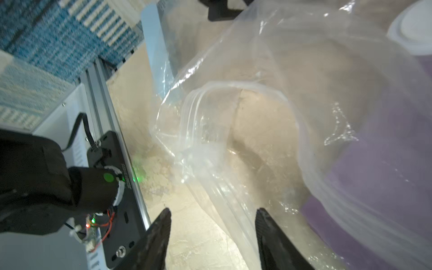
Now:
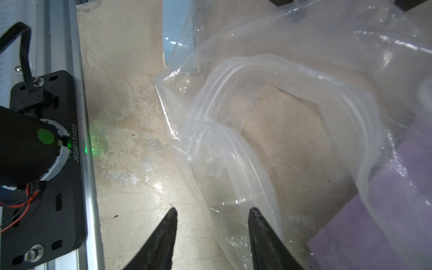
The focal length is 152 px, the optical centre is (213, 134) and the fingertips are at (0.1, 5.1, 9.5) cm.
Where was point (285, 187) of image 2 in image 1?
[277, 168]
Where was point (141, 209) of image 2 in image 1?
[174, 211]
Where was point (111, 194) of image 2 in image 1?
[154, 205]
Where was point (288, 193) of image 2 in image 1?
[281, 172]
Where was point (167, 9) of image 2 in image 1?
[155, 64]
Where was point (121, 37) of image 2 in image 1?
[136, 92]
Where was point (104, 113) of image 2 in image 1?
[138, 150]
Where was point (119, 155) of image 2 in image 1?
[153, 176]
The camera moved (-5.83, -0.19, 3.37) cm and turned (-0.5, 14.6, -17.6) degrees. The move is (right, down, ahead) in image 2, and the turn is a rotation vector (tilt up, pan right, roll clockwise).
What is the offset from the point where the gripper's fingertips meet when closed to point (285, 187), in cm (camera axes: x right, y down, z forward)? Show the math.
Same point in image 1: (277, 168)
Lens distortion: small
Corrected for the turn = (277, 168) rotated by (0.5, -14.6, 17.6) degrees = (224, 176)
Parallax in x = 224 − 285 = -61 px
Pixels from centre = 224 − 213 = 11 px
Depth = (focal length × move right − pixels from centre × move ahead) / parallax = (152 × (-5.83) − 11 × 3.37) / (-61) = (-886.16 − 37.07) / (-61) = -923.23 / (-61) = 15.1 cm
Right of the camera ≈ 7.2 cm
Down from the camera ≈ 5.0 cm
Offset = (right, down, depth) − fingertips = (7.2, 5.0, 15.1) − (0.1, 5.1, 9.5) = (7.1, -0.1, 5.6) cm
Between the fingers? no
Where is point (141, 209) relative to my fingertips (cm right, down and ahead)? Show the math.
Same point in image 1: (174, 211)
Lens distortion: small, but non-square pixels can throw off triangulation
Estimated depth ≈ 15.3 cm
Right of the camera ≈ -7.3 cm
Down from the camera ≈ 7.1 cm
Offset = (right, down, depth) − fingertips = (-7.3, 7.1, 15.3) − (0.1, 5.1, 9.5) = (-7.4, 2.0, 5.8) cm
Between the fingers? no
